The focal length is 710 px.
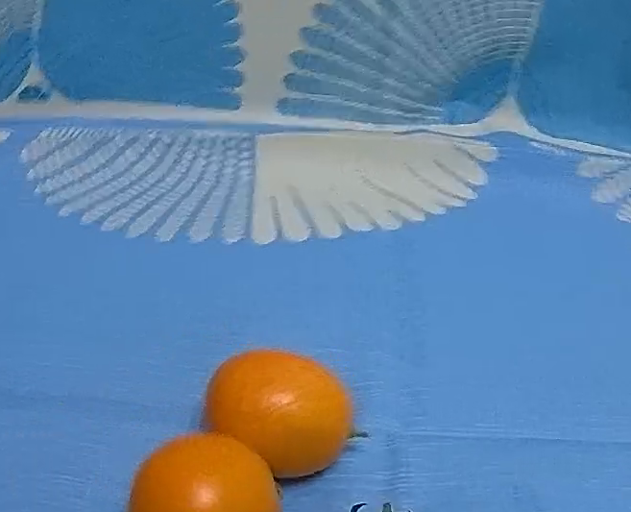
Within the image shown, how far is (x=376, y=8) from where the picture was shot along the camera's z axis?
41.1 centimetres

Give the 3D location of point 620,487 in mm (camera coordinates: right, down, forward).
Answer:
(87, 63, 183)

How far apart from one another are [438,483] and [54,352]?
135 mm

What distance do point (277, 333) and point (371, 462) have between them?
0.067 meters

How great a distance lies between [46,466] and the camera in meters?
0.187

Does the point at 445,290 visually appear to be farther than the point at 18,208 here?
No

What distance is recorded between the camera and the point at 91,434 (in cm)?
20.0

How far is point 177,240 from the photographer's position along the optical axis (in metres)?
0.301

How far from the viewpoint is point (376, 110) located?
42.7 centimetres

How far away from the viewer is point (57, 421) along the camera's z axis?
0.668 feet

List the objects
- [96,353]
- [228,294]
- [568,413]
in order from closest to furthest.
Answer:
[568,413] → [96,353] → [228,294]

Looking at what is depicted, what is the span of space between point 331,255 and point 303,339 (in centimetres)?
5.9

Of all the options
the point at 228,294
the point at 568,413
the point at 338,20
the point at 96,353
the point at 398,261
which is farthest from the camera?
the point at 338,20

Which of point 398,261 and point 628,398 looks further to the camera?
point 398,261

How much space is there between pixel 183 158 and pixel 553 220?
18.9 centimetres

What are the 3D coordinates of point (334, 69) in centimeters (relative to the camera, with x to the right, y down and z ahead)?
(1.0, -11.2, 42.2)

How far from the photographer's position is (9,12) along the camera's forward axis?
16.01 inches

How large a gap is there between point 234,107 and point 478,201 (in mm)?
167

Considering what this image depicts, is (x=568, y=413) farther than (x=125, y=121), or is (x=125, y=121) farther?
(x=125, y=121)

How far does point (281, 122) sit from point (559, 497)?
0.972 feet

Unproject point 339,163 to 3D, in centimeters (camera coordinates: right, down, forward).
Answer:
(1.2, -4.8, 37.5)

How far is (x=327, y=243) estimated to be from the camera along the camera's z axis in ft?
0.984

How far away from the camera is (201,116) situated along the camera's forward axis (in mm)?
426
